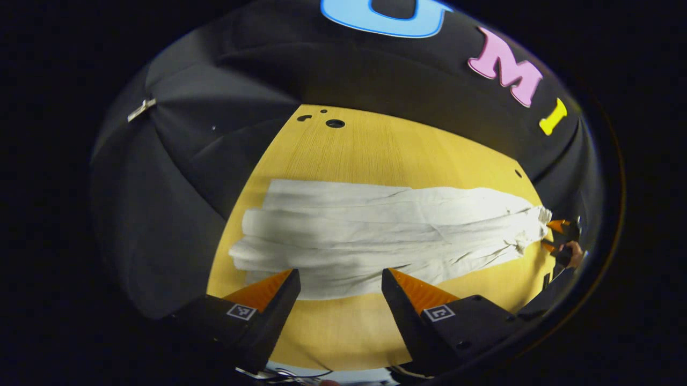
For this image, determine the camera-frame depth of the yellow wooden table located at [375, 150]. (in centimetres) 38.6 centimetres
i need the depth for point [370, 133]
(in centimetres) 42.7 centimetres
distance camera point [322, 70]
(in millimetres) 337 millimetres
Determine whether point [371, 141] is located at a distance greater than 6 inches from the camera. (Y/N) Y
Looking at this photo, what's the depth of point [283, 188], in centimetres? 28.9 centimetres
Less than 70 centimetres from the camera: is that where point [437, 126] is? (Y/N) Y
